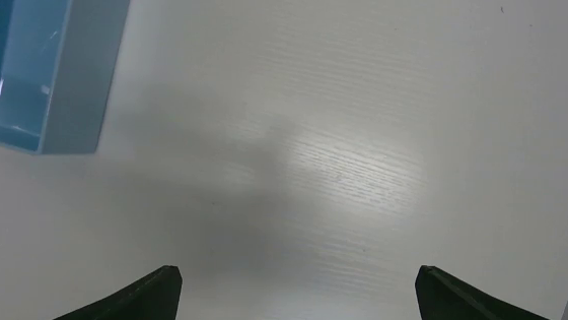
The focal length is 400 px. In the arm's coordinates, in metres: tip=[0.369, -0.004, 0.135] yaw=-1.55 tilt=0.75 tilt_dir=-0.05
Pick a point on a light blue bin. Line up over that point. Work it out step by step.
Light blue bin: pixel (48, 23)
Where the gripper would land: (285, 223)
Offset right in the picture ~ -0.156 m
Offset up in the picture ~ 0.136 m
Picture right, in the arm's axes = (cos(yaw), sin(yaw)) = (cos(-1.55), sin(-1.55)) = (0.021, -1.000)
Picture up, in the arm's axes = (-sin(yaw), cos(yaw)) = (1.000, 0.021)
Move = offset right * picture right + offset up * picture up = -0.156 * (0.021, -1.000) + 0.136 * (1.000, 0.021) = (0.133, 0.159) m
Target = tip + move = (0.369, -0.004) + (0.133, 0.159) = (0.502, 0.155) m
Distance to move = sqrt(0.133**2 + 0.159**2) = 0.207 m
Lined up before moving (within 0.02 m)? 0.207 >= 0.02, so no
